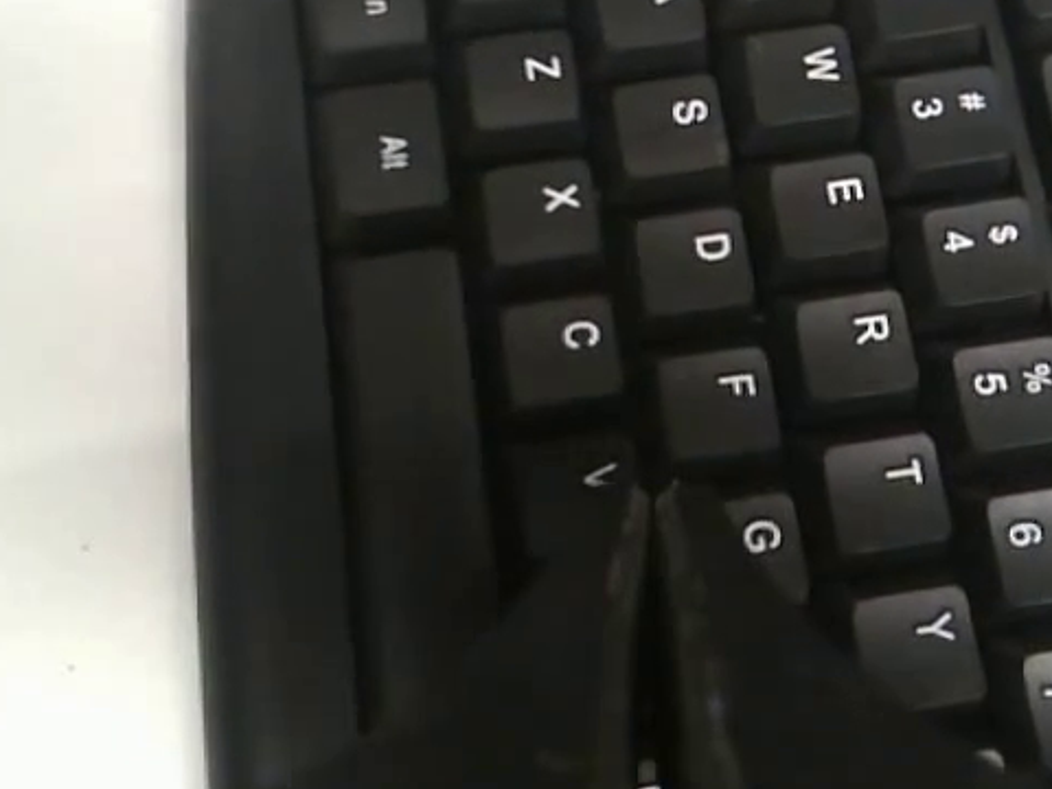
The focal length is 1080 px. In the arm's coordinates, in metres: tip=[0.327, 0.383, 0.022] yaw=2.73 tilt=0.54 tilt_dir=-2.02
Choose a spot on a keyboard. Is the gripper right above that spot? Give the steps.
Keyboard: at (785, 174)
Going straight down, the gripper lands at: (643, 609)
Error right in the image ~ 0.019 m
Error up in the image ~ 0.057 m
Image right, in the arm's axes = (cos(yaw), sin(yaw)) = (cos(2.73), sin(2.73)) = (-0.916, 0.400)
Image up, in the arm's axes = (-sin(yaw), cos(yaw)) = (-0.400, -0.916)
Move = error right * image right + error up * image up = 0.019 * (-0.916, 0.400) + 0.057 * (-0.400, -0.916) = (-0.040, -0.045) m
Goal = tip + move = (0.327, 0.383) + (-0.040, -0.045) = (0.287, 0.338) m
Length of the move = sqrt((-0.040)**2 + (-0.045)**2) = 0.060 m
Lined up (within 0.02 m)? 0.060 >= 0.02, so no
